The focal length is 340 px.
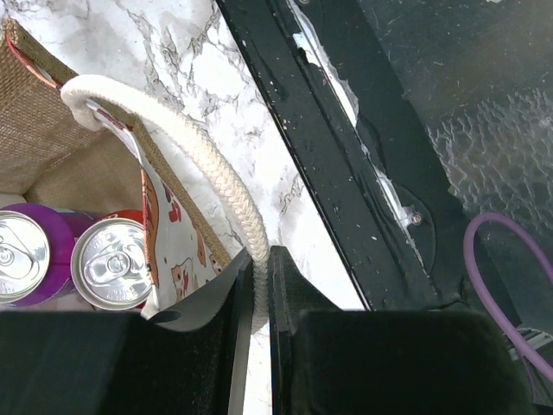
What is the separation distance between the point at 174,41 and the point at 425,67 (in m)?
0.246

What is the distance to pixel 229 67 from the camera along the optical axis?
1.067 feet

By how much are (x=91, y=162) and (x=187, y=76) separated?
12.1cm

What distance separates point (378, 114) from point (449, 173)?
89mm

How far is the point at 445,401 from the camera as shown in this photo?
29 mm

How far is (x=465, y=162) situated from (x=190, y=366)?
34.4cm

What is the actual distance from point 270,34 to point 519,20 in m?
0.252

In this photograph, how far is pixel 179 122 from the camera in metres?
0.120

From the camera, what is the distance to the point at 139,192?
1.018 ft

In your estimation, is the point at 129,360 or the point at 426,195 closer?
the point at 129,360

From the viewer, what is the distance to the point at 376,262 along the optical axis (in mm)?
319

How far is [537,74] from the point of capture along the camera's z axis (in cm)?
33.6

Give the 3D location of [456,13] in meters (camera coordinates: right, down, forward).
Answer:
(0.178, -0.200, 0.337)

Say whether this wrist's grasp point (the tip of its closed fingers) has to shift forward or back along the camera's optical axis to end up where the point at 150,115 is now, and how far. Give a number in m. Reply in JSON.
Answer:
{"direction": "back", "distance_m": 0.026}

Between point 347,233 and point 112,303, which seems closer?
point 112,303

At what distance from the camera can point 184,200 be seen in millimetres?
308

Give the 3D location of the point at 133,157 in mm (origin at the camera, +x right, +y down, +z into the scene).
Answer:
(-135, -50, 312)

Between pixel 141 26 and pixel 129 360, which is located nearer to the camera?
pixel 129 360

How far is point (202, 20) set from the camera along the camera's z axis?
1.074 feet

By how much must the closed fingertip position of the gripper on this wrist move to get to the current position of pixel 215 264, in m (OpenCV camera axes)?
(-0.048, 0.026, 0.144)

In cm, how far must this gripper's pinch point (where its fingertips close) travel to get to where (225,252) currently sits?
16.9

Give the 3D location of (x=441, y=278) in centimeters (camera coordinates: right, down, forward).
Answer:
(15.2, 6.3, 31.8)

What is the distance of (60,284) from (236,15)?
28.2 centimetres

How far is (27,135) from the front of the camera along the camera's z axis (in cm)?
21.3

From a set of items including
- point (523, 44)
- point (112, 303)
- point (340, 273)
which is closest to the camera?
point (112, 303)

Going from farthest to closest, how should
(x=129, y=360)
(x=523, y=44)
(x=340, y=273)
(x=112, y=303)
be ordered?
(x=523, y=44) → (x=340, y=273) → (x=112, y=303) → (x=129, y=360)

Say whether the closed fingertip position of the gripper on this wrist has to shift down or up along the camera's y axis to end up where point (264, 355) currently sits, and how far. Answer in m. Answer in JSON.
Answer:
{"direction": "down", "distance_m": 0.113}
